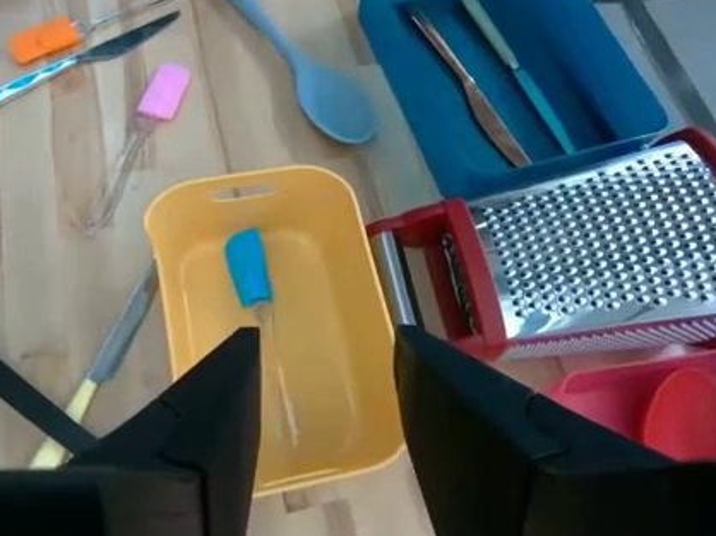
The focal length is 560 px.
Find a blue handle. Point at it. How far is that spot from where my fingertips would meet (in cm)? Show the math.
Where the fingertips would meet: pixel (339, 355), depth ≈ 10.9 cm
Blue handle: pixel (247, 266), depth ≈ 42.2 cm
Ahead = object depth − fingertip depth = 42.2 − 10.9 = 31.3 cm
Right of the fingertips ≈ -3.9 cm
Down from the fingertips ≈ -1.4 cm
Distance = √(ahead² + right² + down²) = √(31.3² + (-3.9)² + (-1.4)²) = 31.6 cm
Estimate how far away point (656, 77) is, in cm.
170.3
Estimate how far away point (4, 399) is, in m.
0.37
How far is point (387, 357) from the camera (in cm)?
35.0
